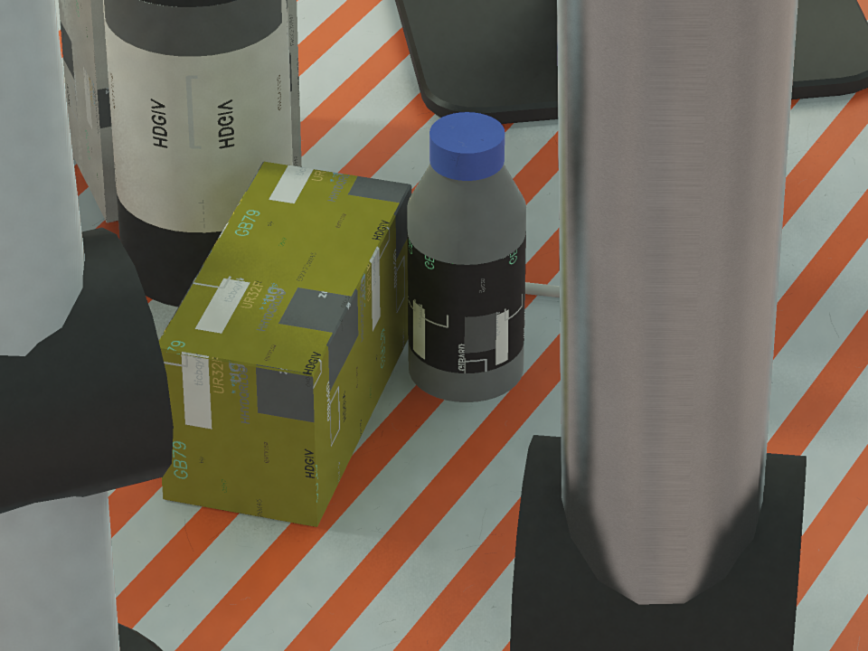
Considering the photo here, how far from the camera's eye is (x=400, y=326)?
4.610ft

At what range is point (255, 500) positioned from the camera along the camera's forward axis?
132.4 centimetres

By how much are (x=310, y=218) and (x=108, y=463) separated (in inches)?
11.54

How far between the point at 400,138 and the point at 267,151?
0.150 metres

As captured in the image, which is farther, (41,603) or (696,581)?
(41,603)

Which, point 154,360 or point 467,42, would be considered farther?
point 467,42

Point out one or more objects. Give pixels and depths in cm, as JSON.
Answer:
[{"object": "box", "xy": [287, 343], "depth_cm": 129.5}]

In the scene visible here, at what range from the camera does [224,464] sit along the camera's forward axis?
131.7 centimetres

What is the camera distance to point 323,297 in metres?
1.320

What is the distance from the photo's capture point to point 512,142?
154.6 cm

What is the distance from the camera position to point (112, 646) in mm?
1163

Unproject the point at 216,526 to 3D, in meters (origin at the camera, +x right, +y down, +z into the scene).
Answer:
(-0.086, 0.079, 1.325)

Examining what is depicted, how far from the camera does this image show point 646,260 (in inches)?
34.69

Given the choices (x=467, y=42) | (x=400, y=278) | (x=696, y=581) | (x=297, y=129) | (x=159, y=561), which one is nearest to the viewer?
(x=696, y=581)

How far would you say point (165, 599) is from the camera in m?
1.289

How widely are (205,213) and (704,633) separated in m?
0.465

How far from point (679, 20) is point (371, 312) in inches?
21.73

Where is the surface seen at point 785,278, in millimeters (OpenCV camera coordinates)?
(152, -21, 1460)
